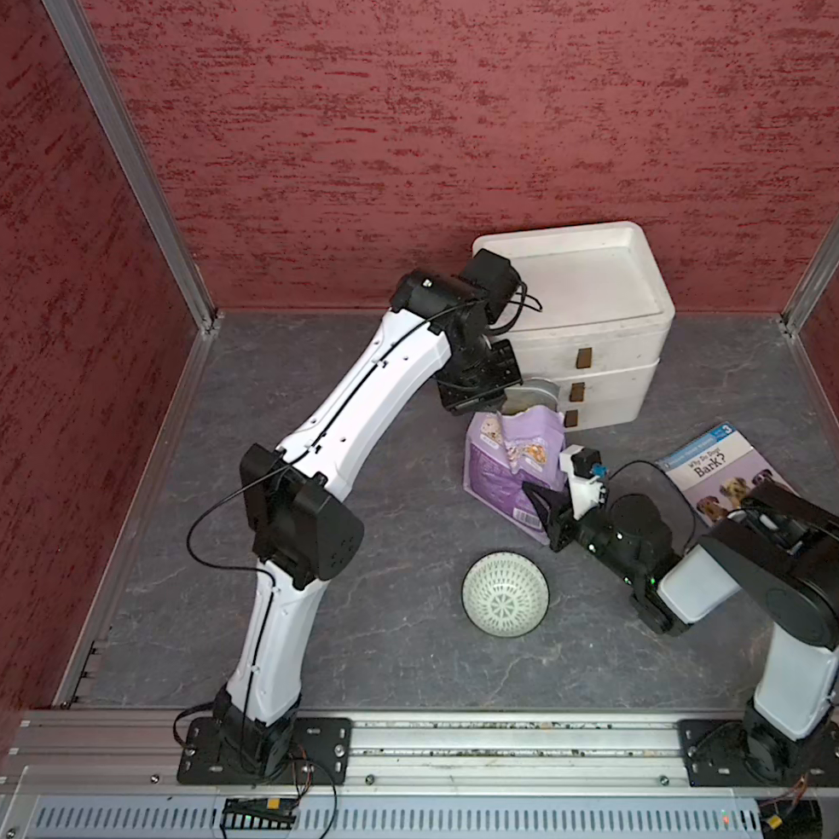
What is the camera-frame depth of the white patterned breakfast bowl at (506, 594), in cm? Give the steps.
Real span ~ 11.6 cm
Opposite edges: (474, 563), (537, 625)
Apparent span = sqrt((537 - 474)**2 + (625 - 563)**2) = 88 px
Focal length ~ 620 px
Distance = focal length * real span / apparent span = 620 * 11.6 / 88 = 81.7 cm
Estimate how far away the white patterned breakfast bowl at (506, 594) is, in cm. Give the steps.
Real span ~ 11.7 cm
Opposite edges: (475, 625), (536, 564)
Apparent span = sqrt((536 - 475)**2 + (625 - 564)**2) = 86 px
Distance = focal length * real span / apparent span = 620 * 11.7 / 86 = 84.3 cm
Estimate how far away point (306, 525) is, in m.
0.509
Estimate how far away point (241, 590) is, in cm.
88.0
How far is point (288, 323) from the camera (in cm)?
121.8
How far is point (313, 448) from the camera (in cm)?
53.0
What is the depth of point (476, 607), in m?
0.850
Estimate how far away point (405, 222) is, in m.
1.095
